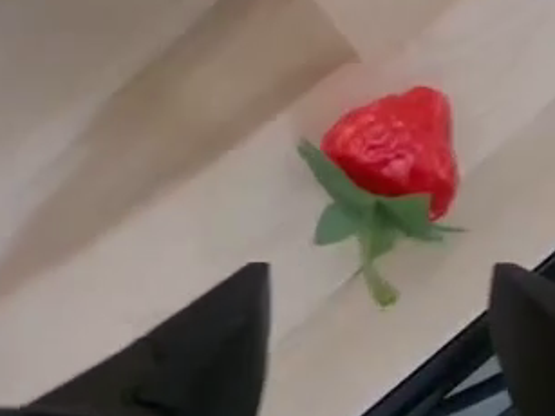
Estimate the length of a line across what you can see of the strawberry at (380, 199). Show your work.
Actual size ≈ 3.4 cm
Endpoints: (324, 210), (456, 186)
Apparent size = √((456 - 324)² + (210 - 186)²) = 134 px
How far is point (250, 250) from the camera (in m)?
0.15
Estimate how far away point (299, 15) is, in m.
0.13
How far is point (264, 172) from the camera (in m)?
0.14
